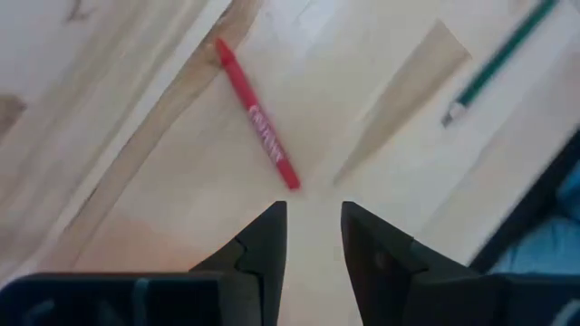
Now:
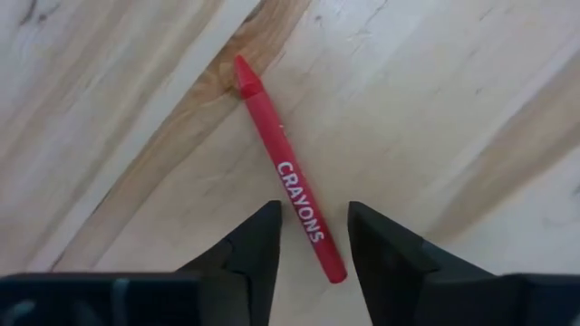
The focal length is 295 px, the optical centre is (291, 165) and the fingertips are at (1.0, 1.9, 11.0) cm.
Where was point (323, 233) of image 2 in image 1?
[281, 154]
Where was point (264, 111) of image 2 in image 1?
[237, 74]
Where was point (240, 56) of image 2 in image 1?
[220, 38]
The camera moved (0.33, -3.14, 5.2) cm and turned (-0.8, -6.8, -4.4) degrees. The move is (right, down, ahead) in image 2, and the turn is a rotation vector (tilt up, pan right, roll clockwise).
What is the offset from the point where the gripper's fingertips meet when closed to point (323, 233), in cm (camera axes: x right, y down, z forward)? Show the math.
Match in image 1: (281, 154)
Lens distortion: small
With the camera's turn undone = (281, 154) rotated by (0.8, 6.8, 4.4) degrees = (317, 150)
Parallax in y = 150 − 233 = -83 px
Pixels from centre = 150 − 165 = -15 px
Depth = (focal length × move down − pixels from centre × move ahead) / parallax = (295 × (-3.14) − (-15) × 5.2) / (-83) = (-926.3 − (-78)) / (-83) = -848.3 / (-83) = 10.2 cm
Right of the camera = (x − centre x) × depth / focal length = (323 − 291) × 10.2 / 295 = 1.1 cm
Down from the camera = (y − centre y) × depth / focal length = (233 − 165) × 10.2 / 295 = 2.4 cm
Offset = (right, down, depth) − fingertips = (1.1, 2.4, 10.2) − (1.0, 1.9, 11.0) = (0.1, 0.5, -0.8) cm
Is that point where the fingertips would close? yes
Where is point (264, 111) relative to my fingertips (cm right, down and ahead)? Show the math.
Match in image 1: (237, 74)
Lens distortion: small
With the camera's turn undone = (237, 74) rotated by (0.8, 6.8, 4.4) degrees = (280, 68)
Parallax in y = 68 − 111 = -43 px
Pixels from centre = 68 − 165 = -97 px
Depth = (focal length × move down − pixels from centre × move ahead) / parallax = (295 × (-3.14) − (-97) × 5.2) / (-43) = (-926.3 − (-504.4)) / (-43) = -421.9 / (-43) = 9.8 cm
Right of the camera = (x − centre x) × depth / focal length = (264 − 291) × 9.8 / 295 = -0.9 cm
Down from the camera = (y − centre y) × depth / focal length = (111 − 165) × 9.8 / 295 = -1.8 cm
Offset = (right, down, depth) − fingertips = (-0.9, -1.8, 9.8) − (1.0, 1.9, 11.0) = (-1.9, -3.7, -1.2) cm
Is that point where the fingertips would close? no
